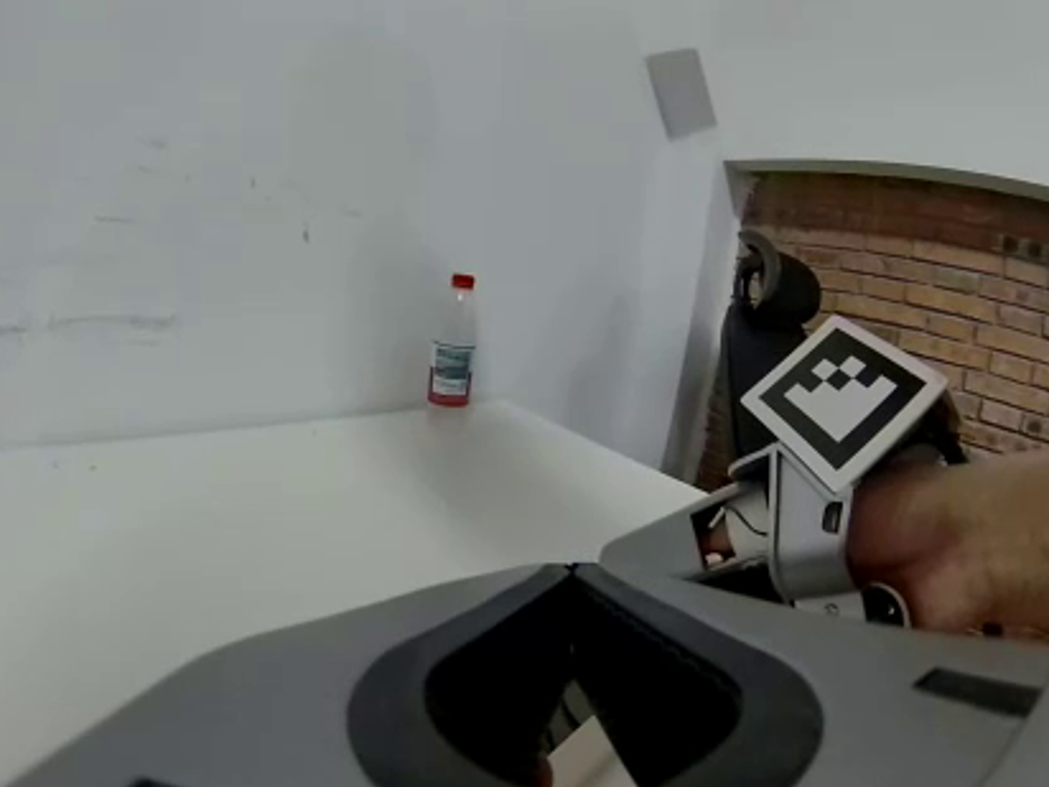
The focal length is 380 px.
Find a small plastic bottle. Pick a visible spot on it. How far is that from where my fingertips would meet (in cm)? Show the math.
Where the fingertips would meet: at (596, 540), depth ~ 11.0 cm
Small plastic bottle: at (457, 337), depth ~ 54.6 cm
Ahead = object depth - fingertip depth = 54.6 - 11.0 = 43.6 cm
Right of the fingertips ~ -17.3 cm
Down from the fingertips ~ -9.2 cm
Distance = sqrt(ahead**2 + right**2 + down**2) = sqrt(43.6**2 + (-17.3)**2 + (-9.2)**2) = 47.8 cm
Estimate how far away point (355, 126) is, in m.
0.459
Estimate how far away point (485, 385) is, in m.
0.743
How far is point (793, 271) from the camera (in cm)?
68.7
